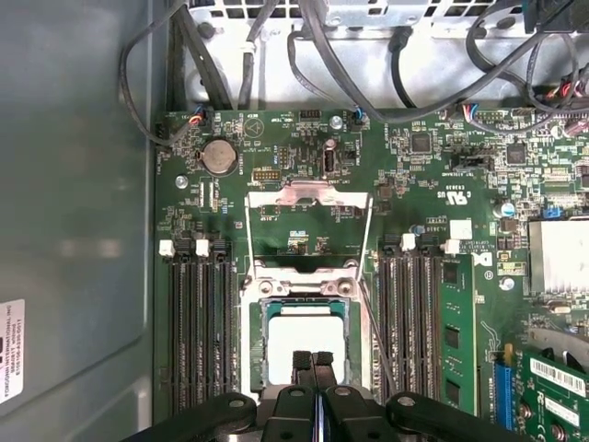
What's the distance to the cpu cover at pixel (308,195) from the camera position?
About 8in from the camera.
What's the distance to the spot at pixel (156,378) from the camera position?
About 8in from the camera.
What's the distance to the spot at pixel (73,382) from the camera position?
About 6in from the camera.
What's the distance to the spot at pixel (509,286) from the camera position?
About 8in from the camera.
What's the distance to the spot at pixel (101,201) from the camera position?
About 7in from the camera.
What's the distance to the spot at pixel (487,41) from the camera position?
About 9in from the camera.
